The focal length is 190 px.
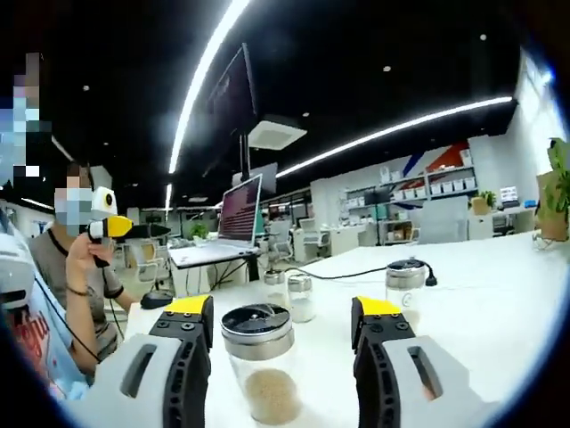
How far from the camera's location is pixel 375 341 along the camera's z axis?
0.176 ft

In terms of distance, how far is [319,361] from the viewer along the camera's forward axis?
19.1 centimetres

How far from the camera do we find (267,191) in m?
1.946

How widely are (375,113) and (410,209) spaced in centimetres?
289.2

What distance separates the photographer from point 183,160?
3776mm

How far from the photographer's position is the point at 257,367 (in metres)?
0.093

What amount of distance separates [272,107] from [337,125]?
4.587 feet

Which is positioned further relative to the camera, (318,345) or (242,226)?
(242,226)

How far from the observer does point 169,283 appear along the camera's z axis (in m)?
2.194

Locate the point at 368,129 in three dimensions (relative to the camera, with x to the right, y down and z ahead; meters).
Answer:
(1.792, -1.767, 3.397)

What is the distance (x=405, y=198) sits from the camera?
4.301m

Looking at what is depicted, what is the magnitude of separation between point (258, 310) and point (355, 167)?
5.848m

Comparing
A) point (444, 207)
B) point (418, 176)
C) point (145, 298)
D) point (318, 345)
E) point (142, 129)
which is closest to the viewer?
point (318, 345)

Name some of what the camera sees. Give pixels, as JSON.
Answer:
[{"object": "white bench", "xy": [499, 294]}]

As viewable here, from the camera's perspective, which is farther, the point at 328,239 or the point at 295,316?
the point at 328,239

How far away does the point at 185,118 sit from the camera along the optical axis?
2.145 metres

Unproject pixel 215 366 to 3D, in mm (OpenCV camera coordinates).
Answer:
(-95, 214, 182)

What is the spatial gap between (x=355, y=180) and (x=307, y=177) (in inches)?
58.38
